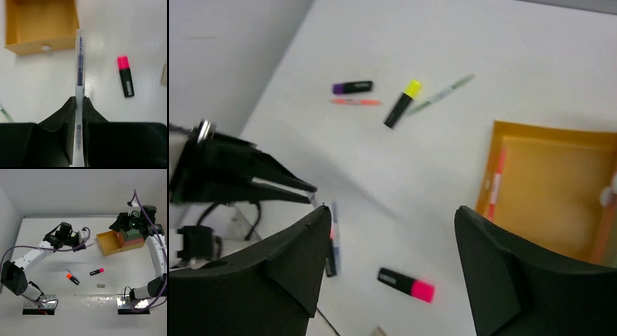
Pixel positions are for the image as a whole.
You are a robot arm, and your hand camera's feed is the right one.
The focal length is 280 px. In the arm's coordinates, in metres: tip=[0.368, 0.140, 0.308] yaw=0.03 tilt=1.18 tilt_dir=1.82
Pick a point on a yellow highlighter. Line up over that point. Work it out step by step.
Yellow highlighter: at (402, 103)
Spot straight below the gripper: (490, 235)
Error right in the image ≈ -0.143 m
Error up in the image ≈ 0.258 m
Image right, in the arm's axes = (cos(yaw), sin(yaw)) = (cos(0.03), sin(0.03)) = (1.000, 0.030)
Image up, in the arm's axes = (-sin(yaw), cos(yaw)) = (-0.030, 1.000)
Move = error right × image right + error up × image up = -0.143 × (1.000, 0.030) + 0.258 × (-0.030, 1.000) = (-0.151, 0.254) m
Target = tip + move = (0.368, 0.140) + (-0.151, 0.254) = (0.217, 0.394) m
Distance to move = √((-0.151)² + 0.254²) = 0.295 m
Lined up to begin with (within 0.02 m)? 0.295 ≥ 0.02, so no
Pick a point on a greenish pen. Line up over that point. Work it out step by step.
Greenish pen: at (442, 93)
Spot straight below the gripper: (490, 235)
Error right in the image ≈ -0.064 m
Error up in the image ≈ 0.264 m
Image right, in the arm's axes = (cos(yaw), sin(yaw)) = (cos(0.03), sin(0.03)) = (1.000, 0.030)
Image up, in the arm's axes = (-sin(yaw), cos(yaw)) = (-0.030, 1.000)
Move = error right × image right + error up × image up = -0.064 × (1.000, 0.030) + 0.264 × (-0.030, 1.000) = (-0.072, 0.262) m
Target = tip + move = (0.368, 0.140) + (-0.072, 0.262) = (0.296, 0.402) m
Distance to move = √((-0.072)² + 0.262²) = 0.272 m
Lined up to begin with (within 0.02 m)? 0.272 ≥ 0.02, so no
